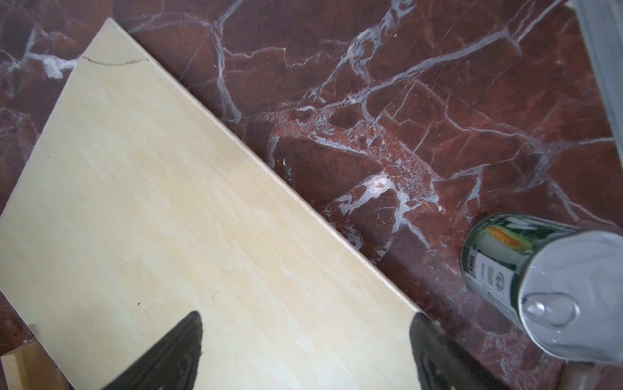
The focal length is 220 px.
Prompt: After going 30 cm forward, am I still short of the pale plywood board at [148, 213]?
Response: no

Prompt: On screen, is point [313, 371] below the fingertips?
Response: yes

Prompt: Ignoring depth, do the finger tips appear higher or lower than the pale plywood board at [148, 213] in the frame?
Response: lower

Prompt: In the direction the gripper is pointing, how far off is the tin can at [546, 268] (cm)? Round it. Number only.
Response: 4

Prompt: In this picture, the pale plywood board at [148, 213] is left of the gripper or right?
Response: left

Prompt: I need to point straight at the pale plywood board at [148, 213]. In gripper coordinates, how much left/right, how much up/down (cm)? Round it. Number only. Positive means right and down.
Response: -16, 3

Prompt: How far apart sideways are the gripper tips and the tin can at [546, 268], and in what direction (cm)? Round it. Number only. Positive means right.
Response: 14

